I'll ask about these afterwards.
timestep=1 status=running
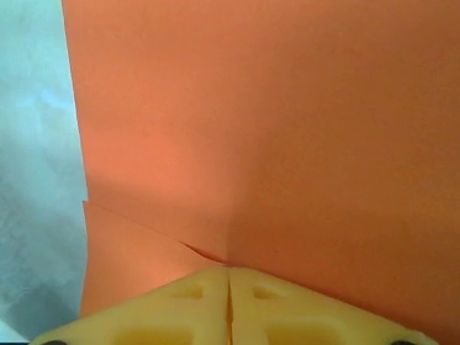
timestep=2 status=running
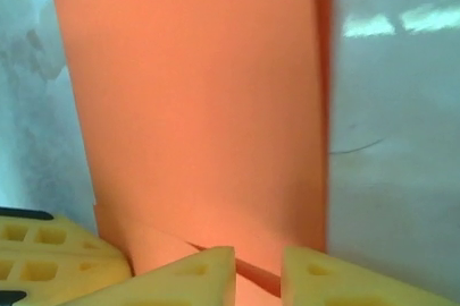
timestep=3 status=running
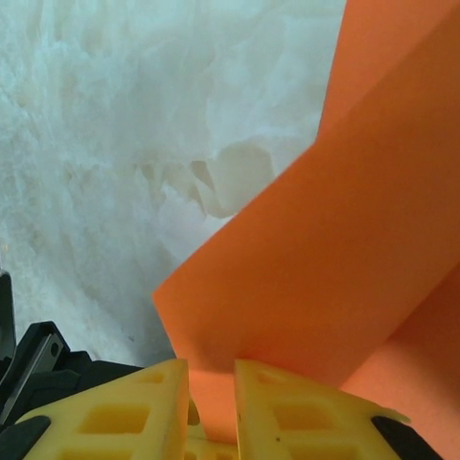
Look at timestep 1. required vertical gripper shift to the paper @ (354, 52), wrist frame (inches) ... 2 up
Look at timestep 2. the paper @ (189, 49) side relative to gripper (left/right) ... left
